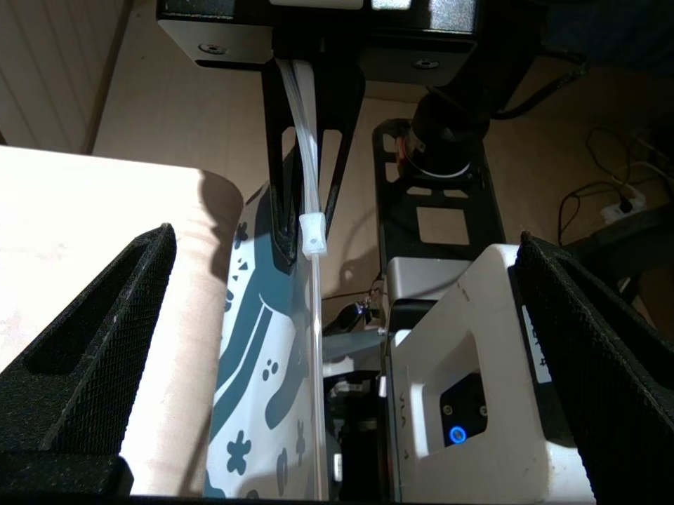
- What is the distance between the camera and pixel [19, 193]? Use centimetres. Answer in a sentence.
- It's about 31.6 centimetres away.
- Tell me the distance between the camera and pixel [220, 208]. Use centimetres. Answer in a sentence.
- It's roughly 35.1 centimetres from the lens.
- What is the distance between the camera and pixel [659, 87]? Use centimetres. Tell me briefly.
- Depth: 165.6 centimetres.
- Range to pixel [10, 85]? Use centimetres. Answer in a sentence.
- I'd estimate 77.8 centimetres.
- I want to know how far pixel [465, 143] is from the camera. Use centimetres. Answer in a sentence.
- It's 53.6 centimetres away.
